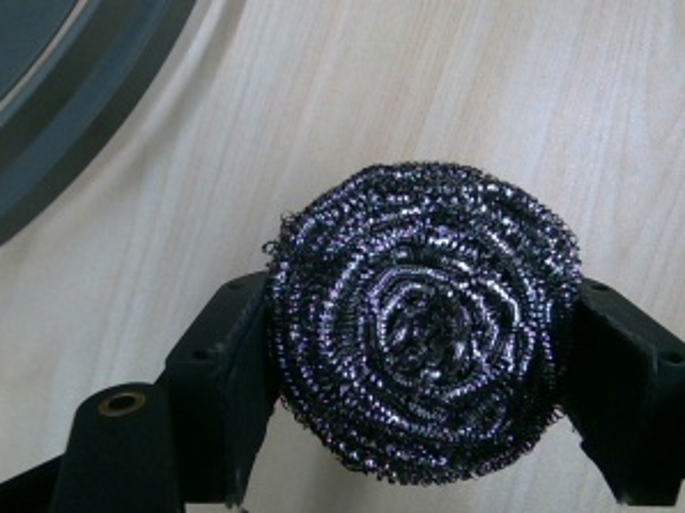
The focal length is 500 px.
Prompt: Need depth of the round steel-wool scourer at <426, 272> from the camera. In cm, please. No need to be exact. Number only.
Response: 8

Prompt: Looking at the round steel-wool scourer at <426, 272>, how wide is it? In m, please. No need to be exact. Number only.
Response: 0.05

